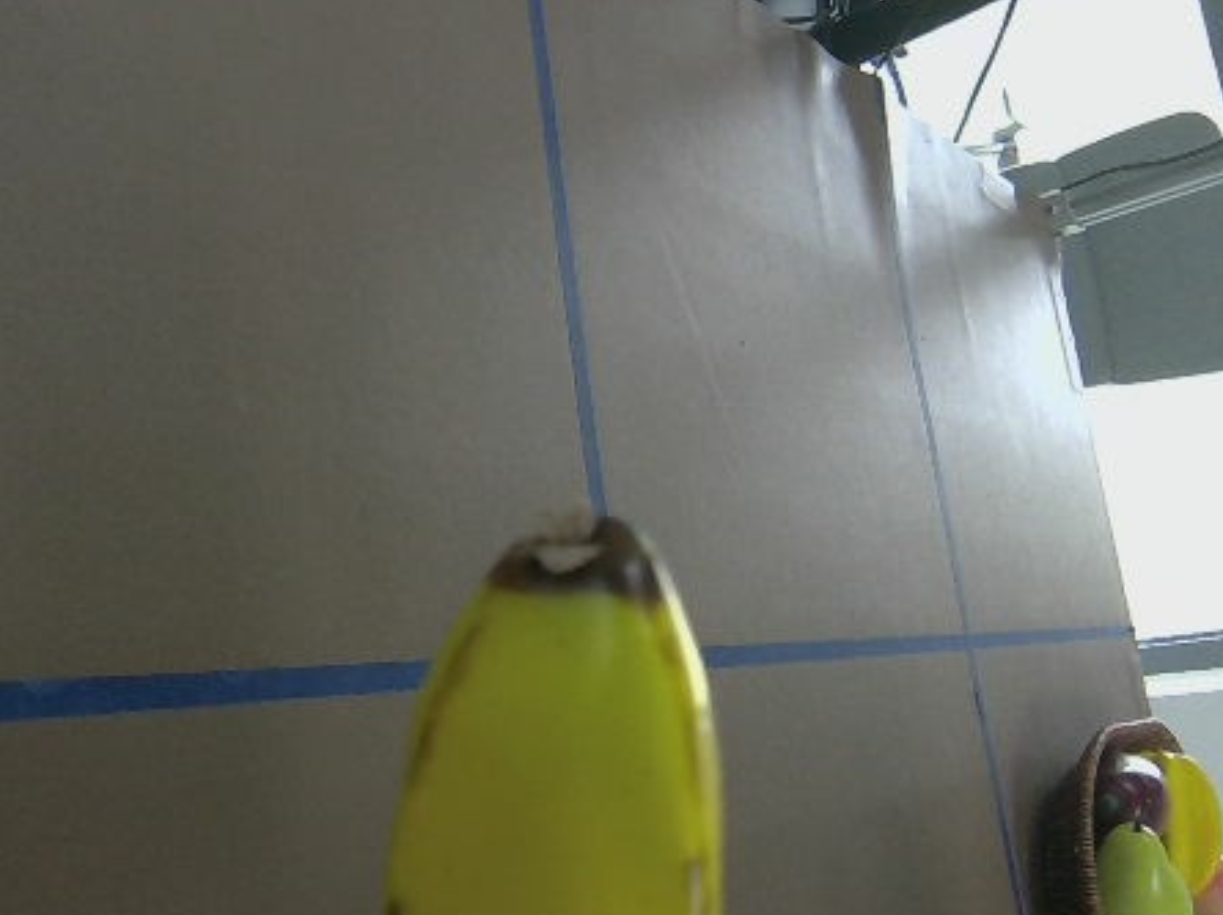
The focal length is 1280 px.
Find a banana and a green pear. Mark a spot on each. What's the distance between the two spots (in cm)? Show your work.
Banana: pixel (556, 864), depth ≈ 11.9 cm
Green pear: pixel (1147, 905), depth ≈ 80.1 cm
Difference in the image plane ≈ 49.5 cm
Depth difference = 80.1 - 11.9 = 68.2 cm
Distance = sqrt(difference in the image plane^2 + depth difference^2) = sqrt(49.5^2 + 68.2^2) = 84.3 cm
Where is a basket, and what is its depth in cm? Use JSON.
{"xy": [1070, 817], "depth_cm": 85.2}
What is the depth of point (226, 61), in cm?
43.3
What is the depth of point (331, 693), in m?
0.410
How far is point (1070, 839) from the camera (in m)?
0.842
